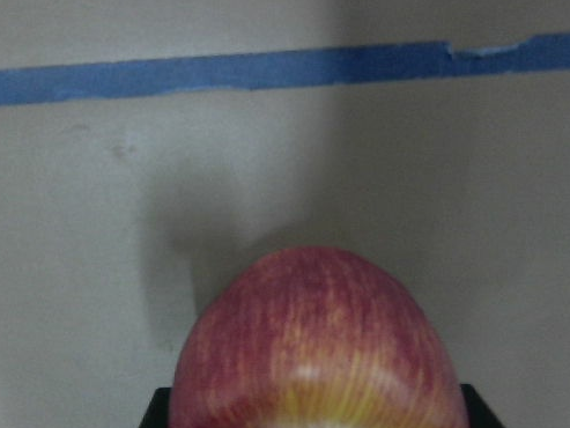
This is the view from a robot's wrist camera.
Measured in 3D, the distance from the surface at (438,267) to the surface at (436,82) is 6 cm.
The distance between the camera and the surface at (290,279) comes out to 15 cm.
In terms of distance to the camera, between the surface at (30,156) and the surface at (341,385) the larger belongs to the surface at (30,156).
